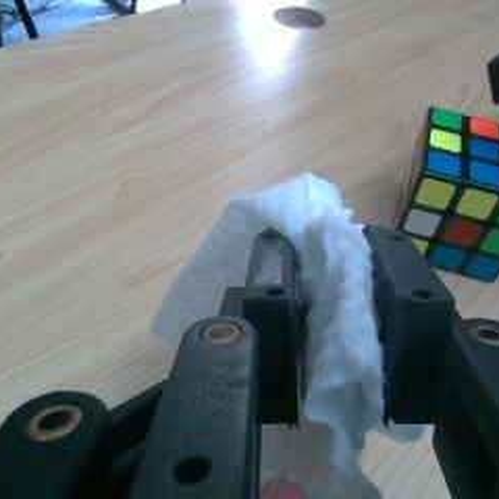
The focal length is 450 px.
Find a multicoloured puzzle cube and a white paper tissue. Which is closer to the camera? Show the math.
Multicoloured puzzle cube: at (475, 198), depth ~ 19.6 cm
White paper tissue: at (312, 452), depth ~ 8.6 cm
Depths: 8.6 < 19.6
Answer: white paper tissue
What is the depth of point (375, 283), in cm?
8.8
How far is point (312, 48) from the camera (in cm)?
38.0
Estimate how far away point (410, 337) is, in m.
0.074
